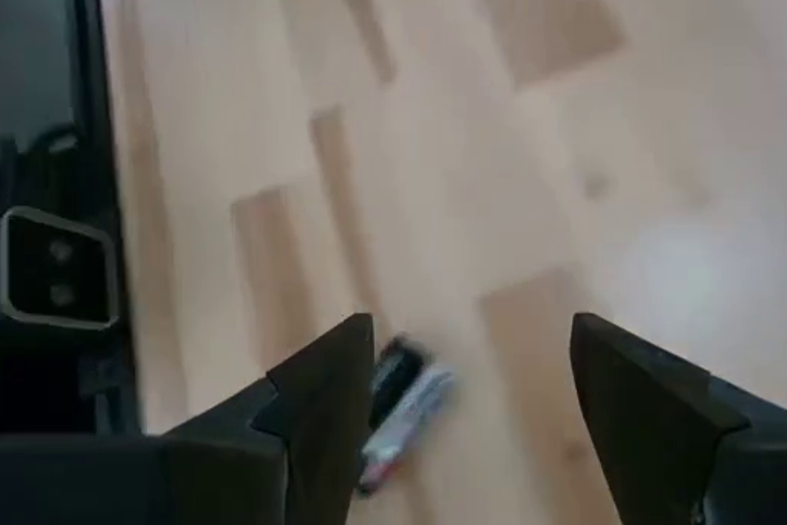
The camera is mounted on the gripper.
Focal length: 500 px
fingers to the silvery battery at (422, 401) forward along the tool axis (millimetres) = 49
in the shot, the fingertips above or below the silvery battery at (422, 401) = above
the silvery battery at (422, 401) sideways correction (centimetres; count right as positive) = -1.1
